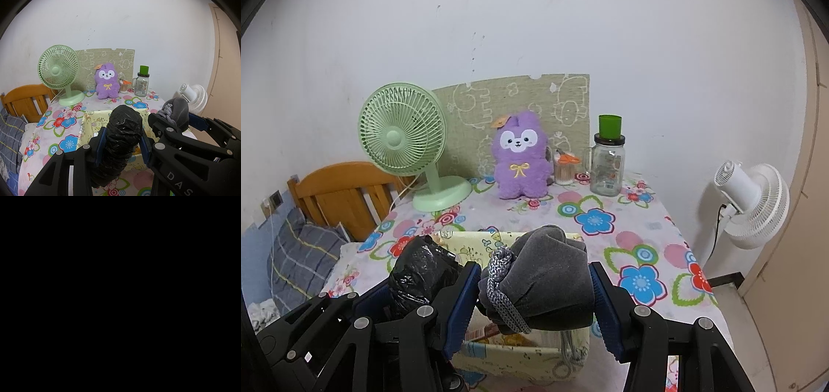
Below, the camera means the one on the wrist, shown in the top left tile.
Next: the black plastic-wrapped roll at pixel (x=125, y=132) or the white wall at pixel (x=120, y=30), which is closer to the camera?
black plastic-wrapped roll
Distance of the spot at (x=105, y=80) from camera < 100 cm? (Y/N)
Y
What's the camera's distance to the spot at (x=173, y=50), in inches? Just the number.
22.3
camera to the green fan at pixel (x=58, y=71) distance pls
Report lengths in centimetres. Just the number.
31.3
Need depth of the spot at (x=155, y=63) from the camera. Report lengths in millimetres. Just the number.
616
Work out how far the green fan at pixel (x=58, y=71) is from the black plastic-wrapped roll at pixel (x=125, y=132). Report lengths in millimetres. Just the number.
392
